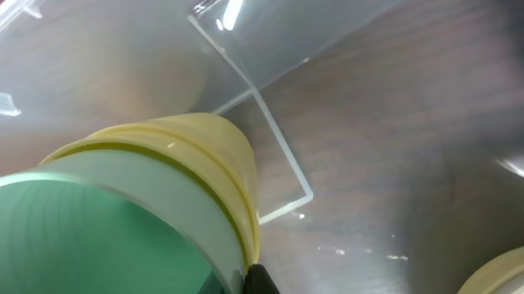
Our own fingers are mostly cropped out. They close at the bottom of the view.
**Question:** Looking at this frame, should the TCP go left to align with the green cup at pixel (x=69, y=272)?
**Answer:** Yes.

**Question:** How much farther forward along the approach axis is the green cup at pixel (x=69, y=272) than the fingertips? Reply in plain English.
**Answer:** Depth-wise, along the approach, the green cup at pixel (x=69, y=272) lies in front of the fingers by 23mm.

